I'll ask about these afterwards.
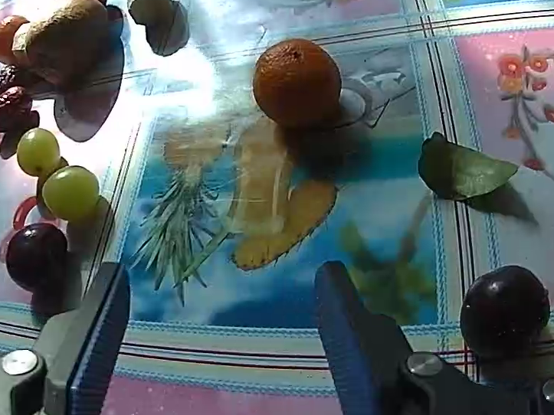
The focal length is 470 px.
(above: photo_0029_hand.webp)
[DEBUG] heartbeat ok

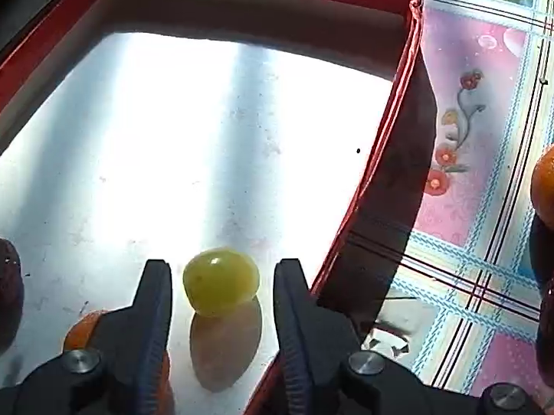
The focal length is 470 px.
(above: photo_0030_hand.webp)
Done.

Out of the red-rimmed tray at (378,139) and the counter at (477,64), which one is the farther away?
the counter
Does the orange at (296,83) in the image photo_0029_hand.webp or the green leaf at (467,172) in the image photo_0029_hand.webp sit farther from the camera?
the orange
